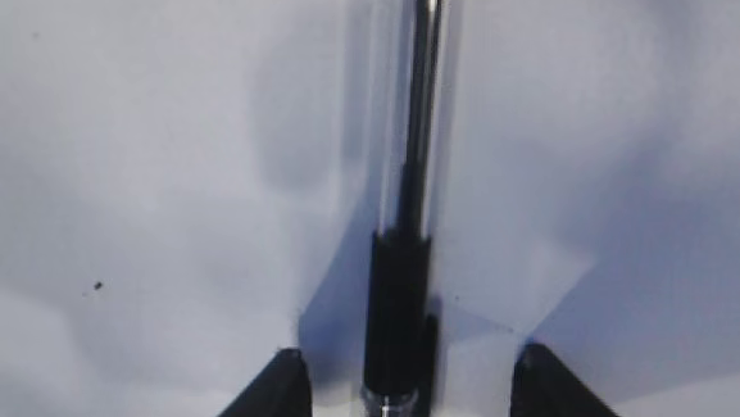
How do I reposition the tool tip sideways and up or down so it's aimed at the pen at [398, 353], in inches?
Roughly 0.1 inches left and 0.3 inches up.
